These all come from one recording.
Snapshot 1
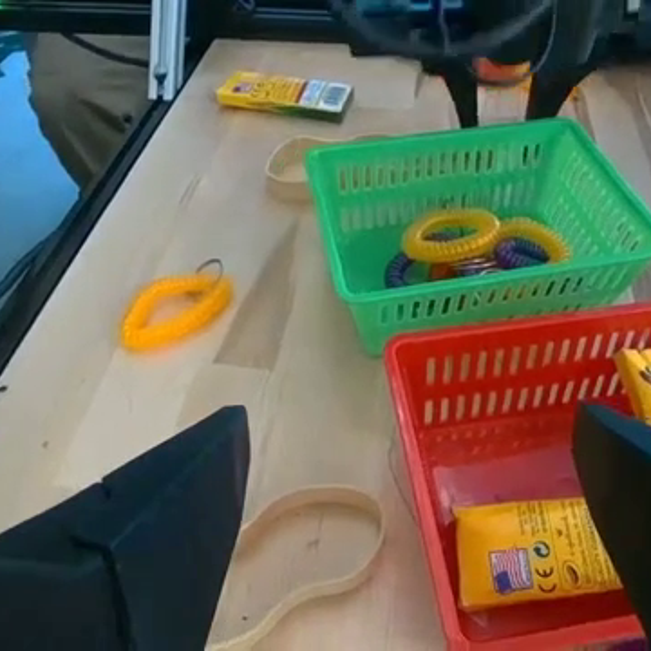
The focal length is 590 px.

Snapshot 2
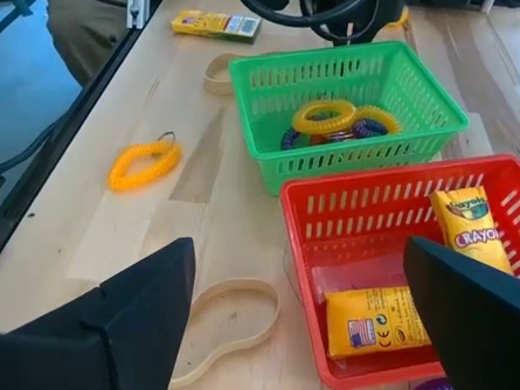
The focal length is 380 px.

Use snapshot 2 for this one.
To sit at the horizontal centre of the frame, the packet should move left.
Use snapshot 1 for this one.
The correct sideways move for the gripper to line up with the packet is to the right.
